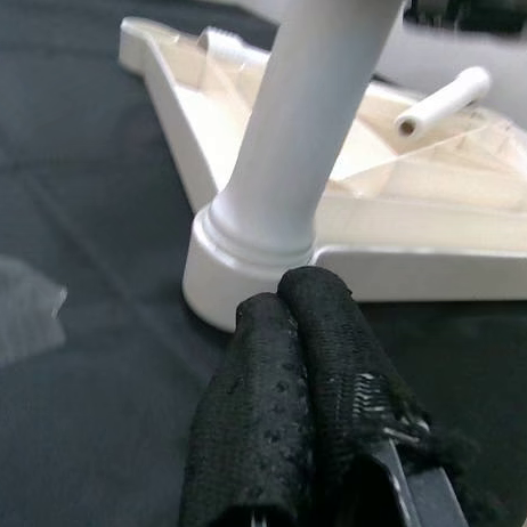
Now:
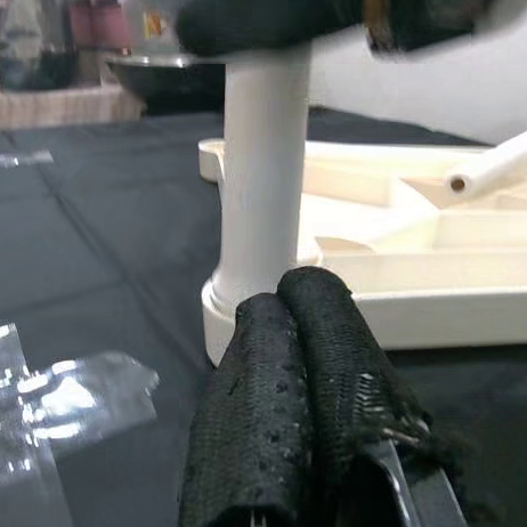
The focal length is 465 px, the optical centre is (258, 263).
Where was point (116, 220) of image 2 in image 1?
[2, 89]
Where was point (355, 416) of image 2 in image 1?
on the gripper
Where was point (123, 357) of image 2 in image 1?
[19, 267]
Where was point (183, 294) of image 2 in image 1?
[97, 197]
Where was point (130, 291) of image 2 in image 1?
[24, 183]
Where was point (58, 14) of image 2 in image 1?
out of view
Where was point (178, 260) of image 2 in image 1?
[85, 154]
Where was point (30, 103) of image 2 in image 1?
out of view
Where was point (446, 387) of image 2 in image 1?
[374, 330]
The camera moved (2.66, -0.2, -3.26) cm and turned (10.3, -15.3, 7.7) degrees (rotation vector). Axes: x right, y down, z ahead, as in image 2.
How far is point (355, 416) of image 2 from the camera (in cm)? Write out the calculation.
Same point in image 1: it moves with the camera, so can't triangulate
Estimated depth ≈ 5.6 cm
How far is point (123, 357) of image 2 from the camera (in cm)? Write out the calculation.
Same point in image 1: (19, 267)
Lens distortion: small
With the camera's turn undone = (19, 267) rotated by (-10.3, 15.3, -7.7) degrees = (164, 370)
Parallax in x = 164 − 123 = 41 px
Pixels from centre = 164 − 258 = -94 px
Depth = (focal length × move right − pixels from centre × move ahead) ÷ parallax = (465 × 2.66 − (-94) × (-3.26)) ÷ 41 = (1236.9 − 306.44) ÷ 41 = 930.46 ÷ 41 = 22.7 cm
